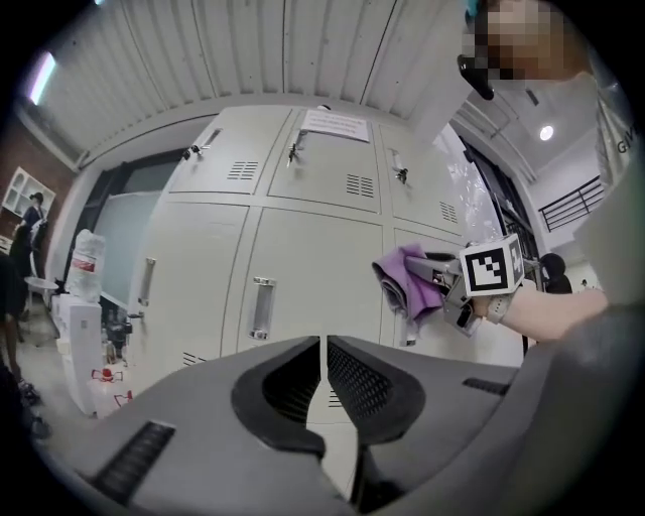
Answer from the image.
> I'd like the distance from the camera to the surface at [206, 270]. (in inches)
10.1 inches
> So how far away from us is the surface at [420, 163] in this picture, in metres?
0.420 metres
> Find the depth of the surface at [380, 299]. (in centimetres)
28.3 centimetres
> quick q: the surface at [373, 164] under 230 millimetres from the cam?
no
